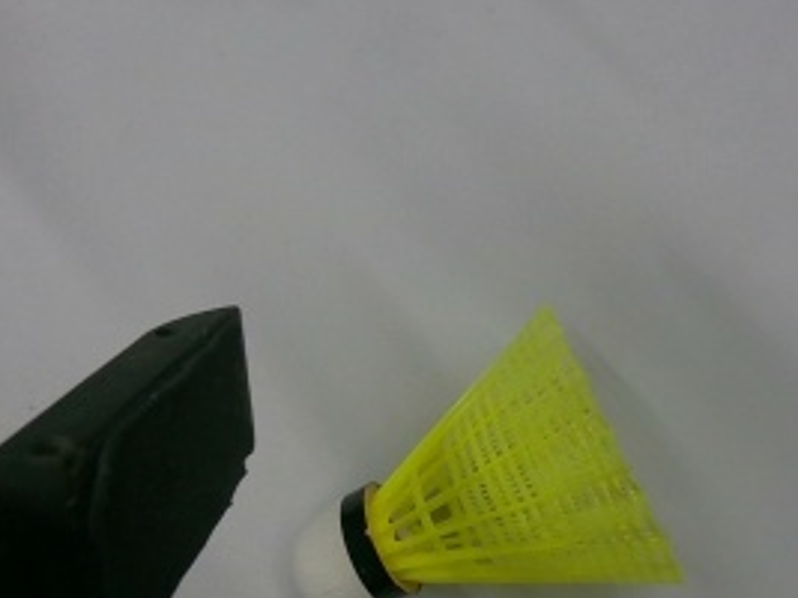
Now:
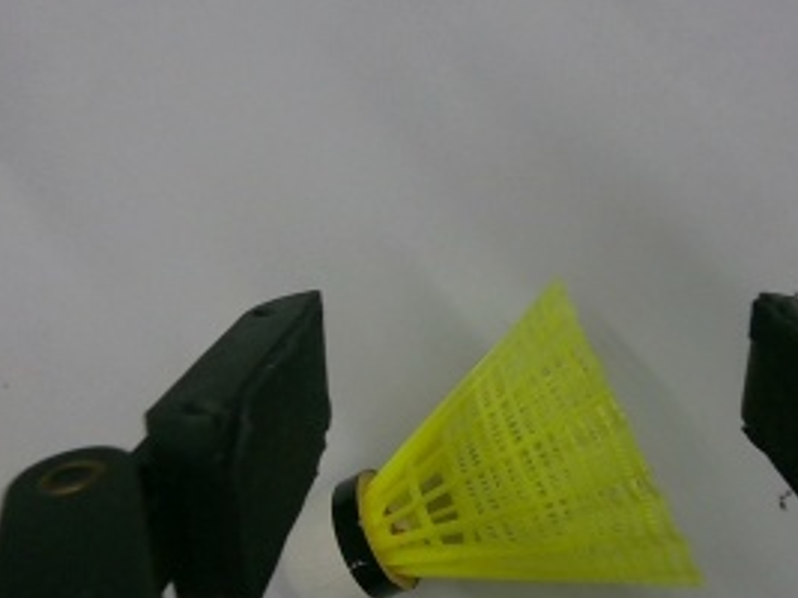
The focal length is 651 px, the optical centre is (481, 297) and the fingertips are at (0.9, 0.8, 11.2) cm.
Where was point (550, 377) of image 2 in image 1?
[542, 393]
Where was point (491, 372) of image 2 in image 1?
[488, 387]
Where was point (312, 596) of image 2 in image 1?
out of view
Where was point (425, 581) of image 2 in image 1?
[428, 585]
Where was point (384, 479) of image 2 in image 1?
[389, 488]
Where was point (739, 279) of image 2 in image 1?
[732, 311]
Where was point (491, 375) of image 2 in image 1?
[488, 390]
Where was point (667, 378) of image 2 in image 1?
[656, 403]
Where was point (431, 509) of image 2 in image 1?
[434, 516]
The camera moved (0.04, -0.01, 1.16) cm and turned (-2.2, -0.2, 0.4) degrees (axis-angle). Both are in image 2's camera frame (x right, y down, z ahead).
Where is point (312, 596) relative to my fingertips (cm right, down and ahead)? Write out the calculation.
Match in image 1: out of view, so can't triangulate
Depth ≈ 13.3 cm
Right of the camera = (x − centre x) × depth ÷ focal length = (312 − 481) × 13.3 ÷ 651 = -3.5 cm
Down from the camera = (y − centre y) × depth ÷ focal length = (596 − 297) × 13.3 ÷ 651 = 6.1 cm
Offset = (right, down, depth) − fingertips = (-3.5, 6.1, 13.3) − (0.9, 0.8, 11.2) = (-4.4, 5.3, 2.1) cm
Between the fingers? no
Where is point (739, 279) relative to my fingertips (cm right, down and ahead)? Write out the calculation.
Match in image 1: (732, 311)
Lens distortion: small, but the point shifts too little to triangulate reliably
Depth ≈ 17.7 cm
Right of the camera = (x − centre x) × depth ÷ focal length = (739 − 481) × 17.7 ÷ 651 = 7.0 cm
Down from the camera = (y − centre y) × depth ÷ focal length = (279 − 297) × 17.7 ÷ 651 = -0.5 cm
Offset = (right, down, depth) − fingertips = (7.0, -0.5, 17.7) − (0.9, 0.8, 11.2) = (6.1, -1.3, 6.5) cm
Between the fingers? no
